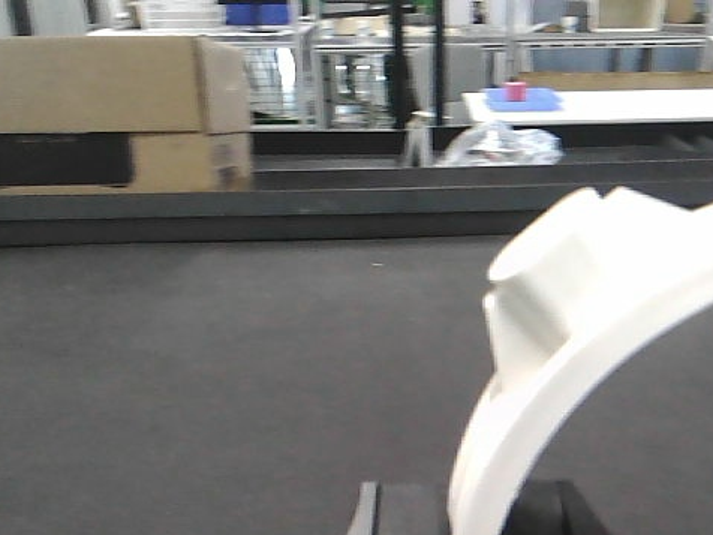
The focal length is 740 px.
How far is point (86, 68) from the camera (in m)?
1.014
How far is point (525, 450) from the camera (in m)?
0.087
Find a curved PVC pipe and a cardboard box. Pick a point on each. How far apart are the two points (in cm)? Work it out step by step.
Curved PVC pipe: at (583, 295), depth ≈ 9.0 cm
Cardboard box: at (147, 111), depth ≈ 104.1 cm
Difference across the image ≈ 55.5 cm
Depth difference = 104.1 − 9.0 = 95.1 cm
Total distance = √(difference across the image² + depth difference²) = √(55.5² + 95.1²) = 110.1 cm
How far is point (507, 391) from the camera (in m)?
0.096
